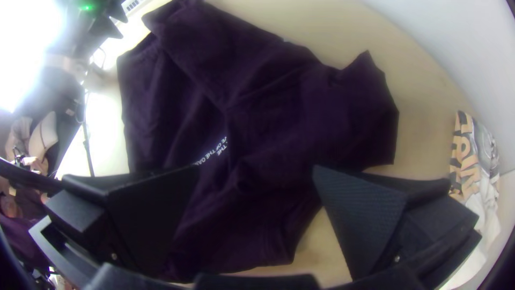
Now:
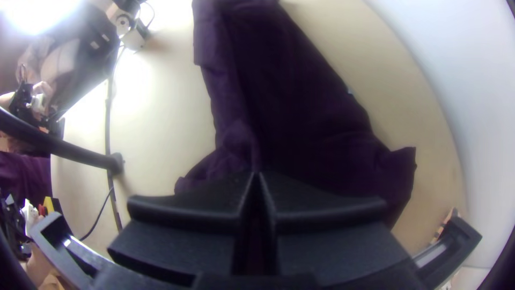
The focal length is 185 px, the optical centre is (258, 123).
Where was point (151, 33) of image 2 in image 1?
[106, 72]
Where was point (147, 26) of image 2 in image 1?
[102, 66]
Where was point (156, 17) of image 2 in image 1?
[108, 58]
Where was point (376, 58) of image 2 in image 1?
[307, 6]
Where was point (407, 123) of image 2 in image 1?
[362, 45]
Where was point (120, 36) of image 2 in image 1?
[82, 83]
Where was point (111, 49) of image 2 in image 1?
[79, 99]
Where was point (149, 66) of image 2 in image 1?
[111, 97]
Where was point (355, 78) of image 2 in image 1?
[290, 28]
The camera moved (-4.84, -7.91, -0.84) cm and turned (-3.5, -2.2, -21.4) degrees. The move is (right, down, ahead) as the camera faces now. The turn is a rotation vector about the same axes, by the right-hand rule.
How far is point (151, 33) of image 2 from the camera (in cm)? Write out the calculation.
In image 1: (106, 72)
Lens distortion: too large to triangulate
Depth ≈ 41.3 cm
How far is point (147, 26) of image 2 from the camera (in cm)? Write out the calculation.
In image 1: (102, 66)
Lens distortion: too large to triangulate
Depth ≈ 41.8 cm
